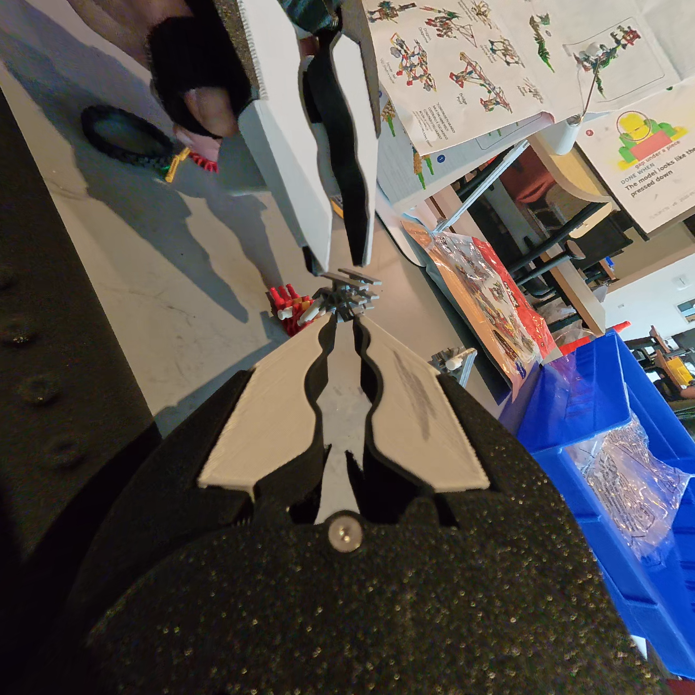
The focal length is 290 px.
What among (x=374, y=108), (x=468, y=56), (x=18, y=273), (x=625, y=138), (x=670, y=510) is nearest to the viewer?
(x=18, y=273)

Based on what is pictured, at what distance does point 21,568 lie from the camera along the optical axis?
0.251 feet

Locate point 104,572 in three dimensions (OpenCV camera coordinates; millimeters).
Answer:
(-41, 38, 49)

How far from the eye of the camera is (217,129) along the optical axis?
12.7 cm

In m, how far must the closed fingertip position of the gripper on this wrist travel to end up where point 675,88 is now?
0.386

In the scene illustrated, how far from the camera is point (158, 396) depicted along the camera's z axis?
0.131 metres

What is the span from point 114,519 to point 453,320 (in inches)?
13.66

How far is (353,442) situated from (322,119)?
179 millimetres

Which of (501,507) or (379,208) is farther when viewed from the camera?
(379,208)

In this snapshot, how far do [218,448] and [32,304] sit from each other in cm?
9.3

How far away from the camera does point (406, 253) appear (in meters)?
0.345

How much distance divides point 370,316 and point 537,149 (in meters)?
0.224

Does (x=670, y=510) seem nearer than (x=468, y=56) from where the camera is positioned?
No

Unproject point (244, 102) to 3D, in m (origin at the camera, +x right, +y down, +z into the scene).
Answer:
(-0.036, -0.085, 0.101)

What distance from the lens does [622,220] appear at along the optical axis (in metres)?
1.983

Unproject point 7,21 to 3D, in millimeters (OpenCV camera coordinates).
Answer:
(-193, -185, 166)

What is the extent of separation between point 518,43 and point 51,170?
0.348 metres

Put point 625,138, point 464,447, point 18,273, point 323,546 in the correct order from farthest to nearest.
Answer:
point 625,138, point 18,273, point 464,447, point 323,546

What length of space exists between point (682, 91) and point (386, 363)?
1.339 feet

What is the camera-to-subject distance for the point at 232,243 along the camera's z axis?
0.643 feet

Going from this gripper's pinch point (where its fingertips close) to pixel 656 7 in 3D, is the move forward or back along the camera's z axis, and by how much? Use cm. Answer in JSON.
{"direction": "forward", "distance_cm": 11.4}

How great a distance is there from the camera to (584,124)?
0.262 meters

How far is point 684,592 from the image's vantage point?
275 millimetres

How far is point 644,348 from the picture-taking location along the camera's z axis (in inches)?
167.40

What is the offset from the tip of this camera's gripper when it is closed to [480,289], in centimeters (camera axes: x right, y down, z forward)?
(20.0, -7.3, 28.8)

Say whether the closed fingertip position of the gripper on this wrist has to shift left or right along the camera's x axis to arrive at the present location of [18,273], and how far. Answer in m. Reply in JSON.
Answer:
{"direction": "left", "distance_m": 0.116}
